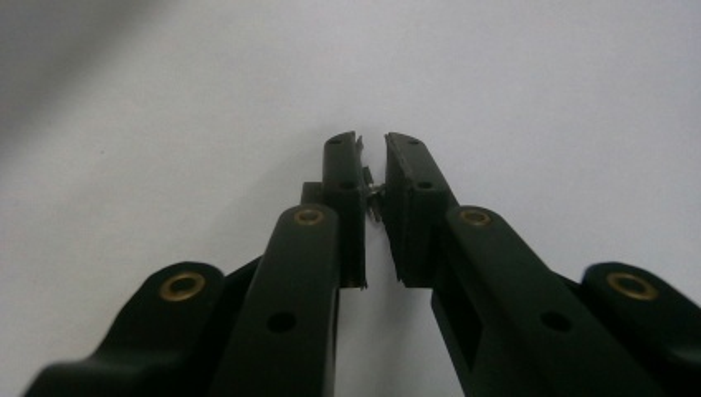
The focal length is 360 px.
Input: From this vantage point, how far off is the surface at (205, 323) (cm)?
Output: Approximately 5.6 centimetres
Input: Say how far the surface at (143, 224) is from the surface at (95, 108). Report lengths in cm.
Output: Approximately 4.0 centimetres
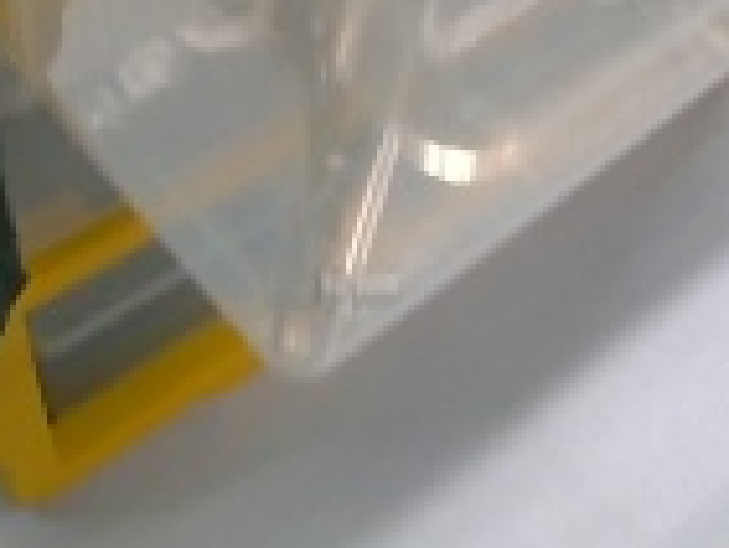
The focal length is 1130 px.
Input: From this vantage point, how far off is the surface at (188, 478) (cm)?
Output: Approximately 37.7 centimetres
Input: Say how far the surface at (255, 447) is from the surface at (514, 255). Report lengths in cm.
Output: Approximately 12.8 centimetres
